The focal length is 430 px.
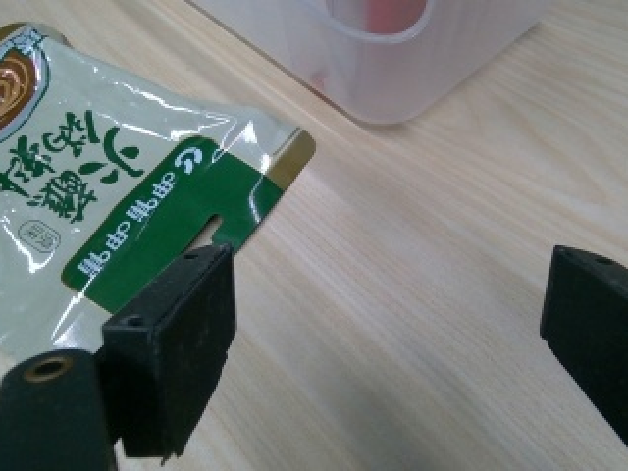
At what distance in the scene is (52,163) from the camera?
0.596 feet

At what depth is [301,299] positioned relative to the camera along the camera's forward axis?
0.493 ft

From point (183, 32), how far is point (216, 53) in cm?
2.8

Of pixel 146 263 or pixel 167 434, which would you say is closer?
pixel 167 434

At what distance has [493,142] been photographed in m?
0.178

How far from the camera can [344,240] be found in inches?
6.32

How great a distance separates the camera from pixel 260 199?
0.555 ft

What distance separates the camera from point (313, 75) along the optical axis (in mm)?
187

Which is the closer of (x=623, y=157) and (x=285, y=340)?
(x=285, y=340)

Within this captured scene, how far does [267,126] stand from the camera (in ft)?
0.601

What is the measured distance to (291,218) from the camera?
0.168 metres

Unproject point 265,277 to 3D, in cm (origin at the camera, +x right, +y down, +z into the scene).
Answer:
(-1.7, 1.5, 15.6)

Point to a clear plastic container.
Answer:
(393, 59)

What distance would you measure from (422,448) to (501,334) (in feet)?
0.146

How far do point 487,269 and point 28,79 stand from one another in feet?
0.690

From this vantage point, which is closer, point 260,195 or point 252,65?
point 260,195

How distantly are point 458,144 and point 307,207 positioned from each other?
7.1 cm

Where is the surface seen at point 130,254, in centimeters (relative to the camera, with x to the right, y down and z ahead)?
(-6.5, 0.7, 15.8)
